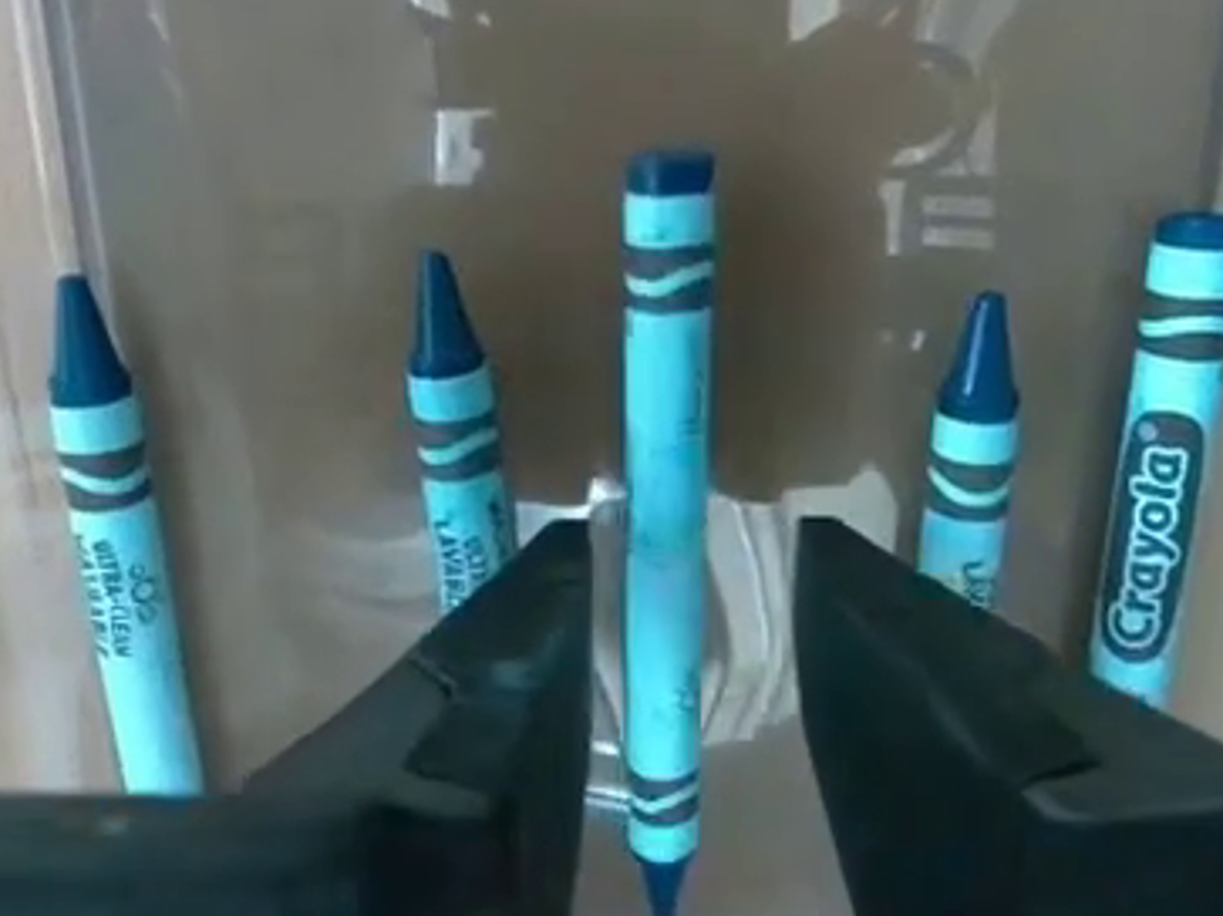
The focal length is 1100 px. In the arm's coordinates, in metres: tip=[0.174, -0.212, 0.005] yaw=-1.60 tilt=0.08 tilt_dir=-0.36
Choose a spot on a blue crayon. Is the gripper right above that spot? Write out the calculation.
Blue crayon: at (662, 493)
Spot straight below the gripper: (698, 566)
Error right in the image ≈ -0.003 m
Error up in the image ≈ 0.008 m
Image right, in the arm's axes = (cos(yaw), sin(yaw)) = (cos(-1.60), sin(-1.60)) = (-0.029, -1.000)
Image up, in the arm's axes = (-sin(yaw), cos(yaw)) = (1.000, -0.029)
Move = error right × image right + error up × image up = -0.003 × (-0.029, -1.000) + 0.008 × (1.000, -0.029) = (0.008, 0.003) m
Goal = tip + move = (0.174, -0.212) + (0.008, 0.003) = (0.182, -0.209) m
Distance to move = √(0.008² + 0.003²) = 0.009 m
Lined up (within 0.02 m)? 0.009 < 0.02, so yes
